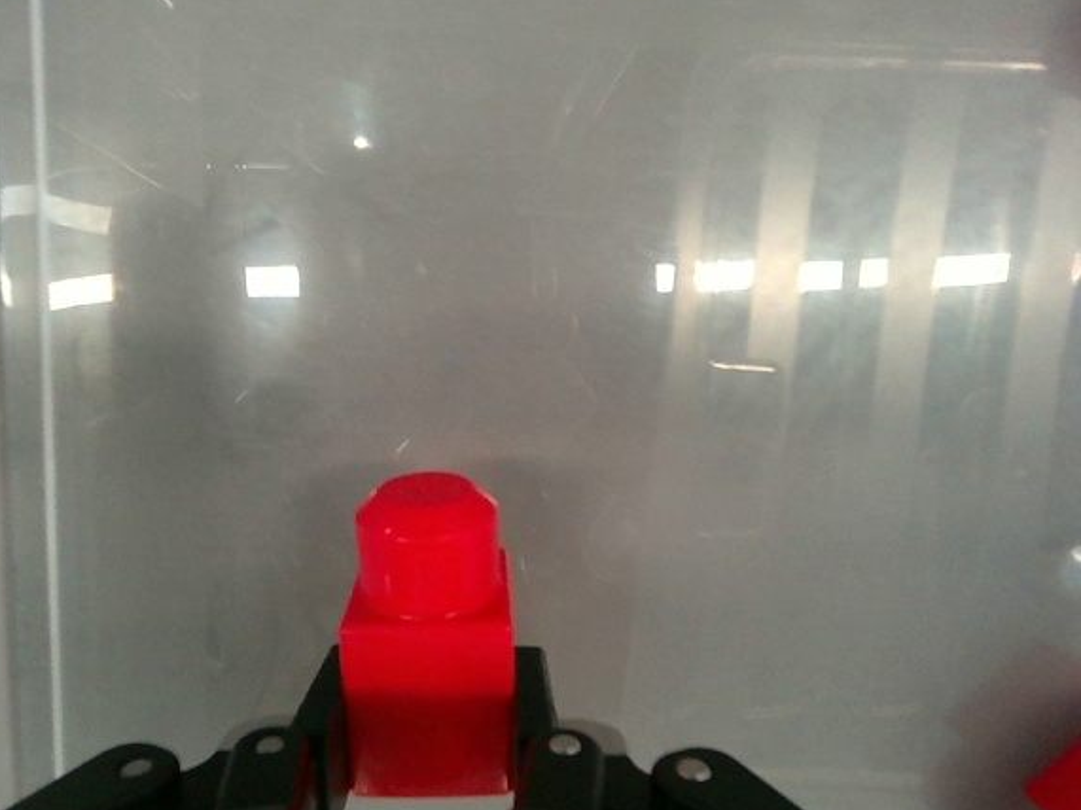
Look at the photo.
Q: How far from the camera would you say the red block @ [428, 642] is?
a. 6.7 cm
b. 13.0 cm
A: b.
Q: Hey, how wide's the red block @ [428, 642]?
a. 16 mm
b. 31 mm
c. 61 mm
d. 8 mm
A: b.
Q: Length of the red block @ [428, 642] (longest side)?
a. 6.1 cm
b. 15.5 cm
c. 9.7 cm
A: a.
